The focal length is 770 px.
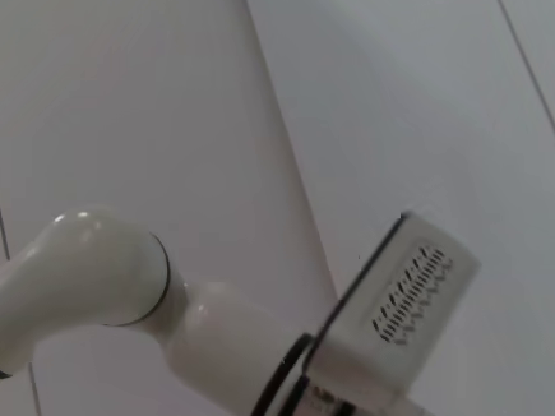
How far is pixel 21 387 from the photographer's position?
0.847 m

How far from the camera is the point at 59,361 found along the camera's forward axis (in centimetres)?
86.7

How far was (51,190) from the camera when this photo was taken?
3.000 ft

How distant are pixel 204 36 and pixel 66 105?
7.91 inches

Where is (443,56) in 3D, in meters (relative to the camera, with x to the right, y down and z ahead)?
(0.155, -0.142, 0.731)

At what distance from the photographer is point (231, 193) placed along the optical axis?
0.971 m

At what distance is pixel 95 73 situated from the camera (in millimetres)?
956

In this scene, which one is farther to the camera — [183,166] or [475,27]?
[183,166]

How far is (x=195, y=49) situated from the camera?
0.997m

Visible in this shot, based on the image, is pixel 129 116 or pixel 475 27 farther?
pixel 129 116

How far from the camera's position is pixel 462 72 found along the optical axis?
0.713 meters

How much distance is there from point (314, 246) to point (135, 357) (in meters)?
0.245

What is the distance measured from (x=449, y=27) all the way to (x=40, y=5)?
1.697 feet

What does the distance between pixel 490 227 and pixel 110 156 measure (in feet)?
1.541

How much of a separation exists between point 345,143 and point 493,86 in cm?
21.1

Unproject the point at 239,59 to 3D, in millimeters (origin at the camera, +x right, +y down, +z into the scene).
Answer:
(-50, -195, 1008)

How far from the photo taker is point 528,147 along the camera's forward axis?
0.661m

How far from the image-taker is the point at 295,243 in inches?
37.06

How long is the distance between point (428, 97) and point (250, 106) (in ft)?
1.008

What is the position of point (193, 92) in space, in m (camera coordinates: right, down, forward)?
(-0.108, -0.148, 0.985)
